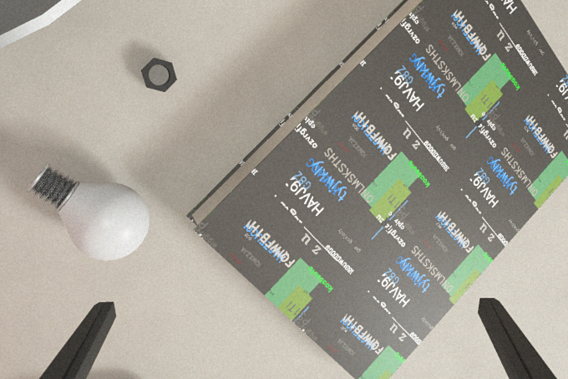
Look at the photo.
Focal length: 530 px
Should the TCP slide left or right to align with the book near x=404, y=169?
Right.

The bulb near x=96, y=213 vs. the nut near x=167, y=66 — which is nearer the gripper?
The bulb.

Along the approach direction, how far is the book near x=404, y=169 past the fingertips in centimeters? No need to be exact.
Approximately 12 centimeters.

Work out how the tool tip must move in its own frame to touch the spot at x=456, y=94. (Unit: centimeters) No need to be exact.
Right 7 centimeters, up 1 centimeter, forward 14 centimeters.

How far are you from the spot at x=273, y=209? Measure from the fingertips. (Unit: centimeters) No need to be exact.
Approximately 10 centimeters.

how much to nudge the hand left or right for the spot at x=12, y=98
(Unit: centimeters) No need to be exact.
Left 11 centimeters.

